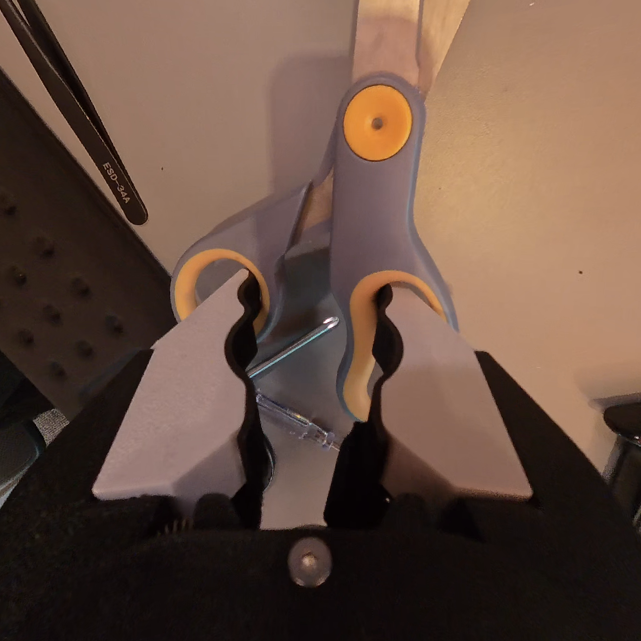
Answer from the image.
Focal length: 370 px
**Question:** From this vantage point, how far off is the point at (x=474, y=610)? Tell me briefly.
**Answer:** The point at (x=474, y=610) lies at roughly 47 mm from the camera.

**Question:** From this vantage point, how far off is the point at (x=404, y=184)? Tell me briefly.
**Answer:** The point at (x=404, y=184) lies at roughly 99 mm from the camera.

**Question:** From this vantage point, how far off is the point at (x=477, y=225)? Tell me briefly.
**Answer:** The point at (x=477, y=225) lies at roughly 140 mm from the camera.

**Question:** From this vantage point, how far off is the point at (x=545, y=325)? Tell me briefly.
**Answer:** The point at (x=545, y=325) lies at roughly 151 mm from the camera.

**Question:** From this vantage point, how far off is the point at (x=475, y=151)? Tell me briefly.
**Answer:** The point at (x=475, y=151) lies at roughly 131 mm from the camera.

**Question:** From this vantage point, how far off is the point at (x=523, y=275)? Tell me briefly.
**Answer:** The point at (x=523, y=275) lies at roughly 145 mm from the camera.

**Question:** For the log: distance between the point at (x=474, y=610) and the point at (x=523, y=275)? Tell me briefly.
**Answer:** As the crow flies, the point at (x=474, y=610) to the point at (x=523, y=275) is 126 mm.

